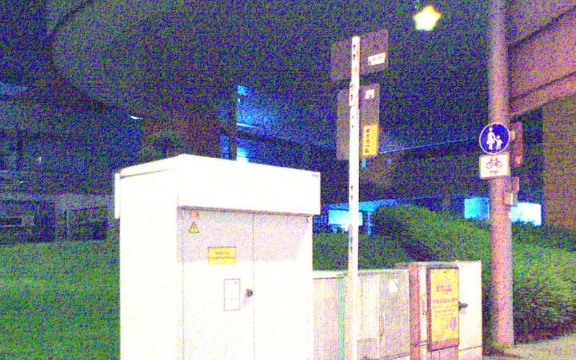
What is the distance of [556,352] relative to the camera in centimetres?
782

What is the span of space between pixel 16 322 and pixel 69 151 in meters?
59.0

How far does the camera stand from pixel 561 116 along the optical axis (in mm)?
26968

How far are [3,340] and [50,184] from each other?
4672 cm

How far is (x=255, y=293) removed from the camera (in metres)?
4.28

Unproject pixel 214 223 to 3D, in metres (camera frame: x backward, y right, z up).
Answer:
(-4.04, -0.49, -0.28)

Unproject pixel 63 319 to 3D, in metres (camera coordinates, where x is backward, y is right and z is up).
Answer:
(-6.66, -2.54, -1.51)

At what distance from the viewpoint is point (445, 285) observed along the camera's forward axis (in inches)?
270

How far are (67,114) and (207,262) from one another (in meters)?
50.5

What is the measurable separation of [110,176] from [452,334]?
162ft

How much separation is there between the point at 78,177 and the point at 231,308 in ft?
163

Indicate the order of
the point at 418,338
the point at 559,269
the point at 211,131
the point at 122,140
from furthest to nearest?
the point at 122,140 → the point at 211,131 → the point at 559,269 → the point at 418,338

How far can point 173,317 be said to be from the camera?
3.83 m

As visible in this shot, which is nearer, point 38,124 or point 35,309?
point 35,309

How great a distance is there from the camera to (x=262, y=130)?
2063 inches

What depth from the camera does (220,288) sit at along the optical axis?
159 inches

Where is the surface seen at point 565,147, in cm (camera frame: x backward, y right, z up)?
(-2667, 1156, 123)

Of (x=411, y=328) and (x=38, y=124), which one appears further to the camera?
(x=38, y=124)

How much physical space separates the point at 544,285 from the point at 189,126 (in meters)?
38.0

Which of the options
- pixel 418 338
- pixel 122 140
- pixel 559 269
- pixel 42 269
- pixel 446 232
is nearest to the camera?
pixel 418 338

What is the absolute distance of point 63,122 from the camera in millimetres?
50516

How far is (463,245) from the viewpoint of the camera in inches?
468

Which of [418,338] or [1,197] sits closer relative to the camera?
[418,338]
